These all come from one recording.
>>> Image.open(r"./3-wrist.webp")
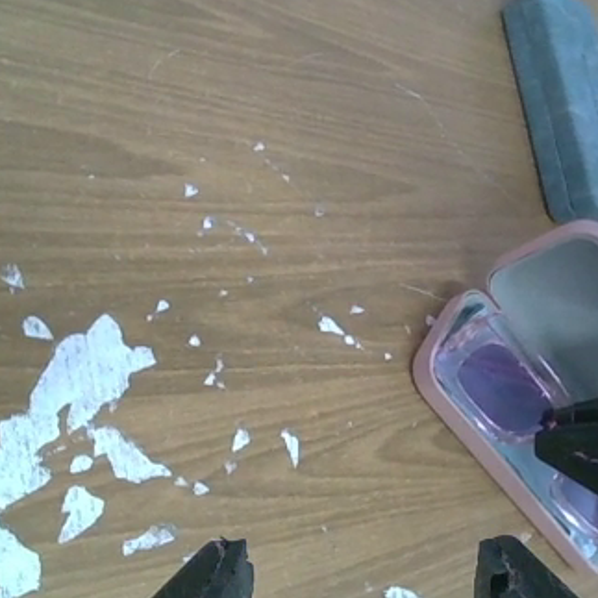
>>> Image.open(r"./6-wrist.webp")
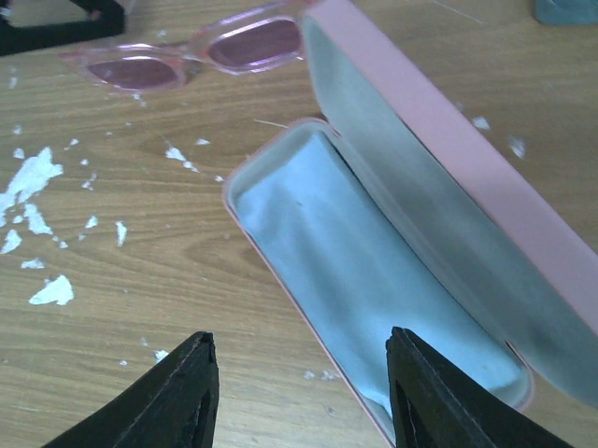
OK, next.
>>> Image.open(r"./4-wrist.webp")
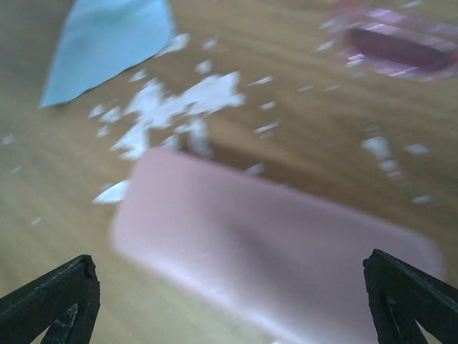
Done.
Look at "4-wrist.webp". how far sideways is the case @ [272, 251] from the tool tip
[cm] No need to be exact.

Right by 2 centimeters.

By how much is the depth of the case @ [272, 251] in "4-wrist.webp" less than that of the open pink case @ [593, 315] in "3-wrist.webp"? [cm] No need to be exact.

22 centimeters.

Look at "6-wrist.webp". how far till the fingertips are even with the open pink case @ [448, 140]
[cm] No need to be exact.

~3 centimeters.

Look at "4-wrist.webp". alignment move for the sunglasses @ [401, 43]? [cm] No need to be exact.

Right by 10 centimeters and up by 7 centimeters.

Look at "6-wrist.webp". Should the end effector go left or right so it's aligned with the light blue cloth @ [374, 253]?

Right.

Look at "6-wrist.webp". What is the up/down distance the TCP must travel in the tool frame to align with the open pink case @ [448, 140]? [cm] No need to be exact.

Up by 5 centimeters.

